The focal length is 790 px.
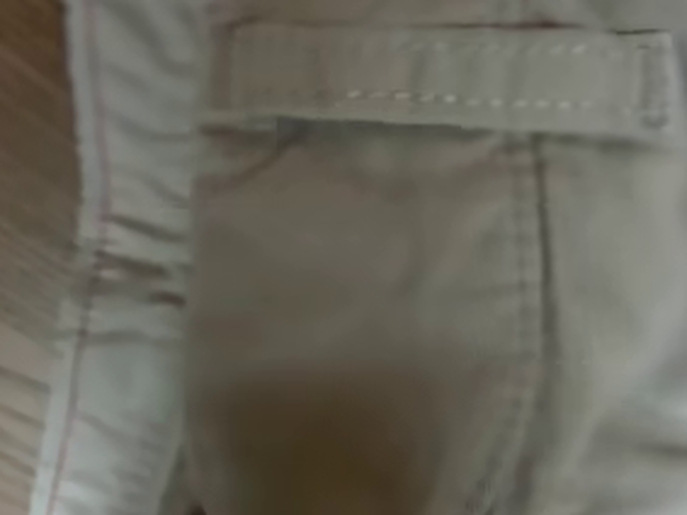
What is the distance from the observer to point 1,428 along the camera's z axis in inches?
8.68

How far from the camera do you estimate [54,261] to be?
204 mm

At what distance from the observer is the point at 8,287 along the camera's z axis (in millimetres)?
206

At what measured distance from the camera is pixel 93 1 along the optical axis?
18.1 centimetres

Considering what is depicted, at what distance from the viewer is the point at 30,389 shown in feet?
0.710

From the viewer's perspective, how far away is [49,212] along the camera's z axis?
20.0 cm

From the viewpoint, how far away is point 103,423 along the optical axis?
21.4cm

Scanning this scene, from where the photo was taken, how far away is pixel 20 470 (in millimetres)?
225

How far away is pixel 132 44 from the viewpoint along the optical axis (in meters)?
0.178
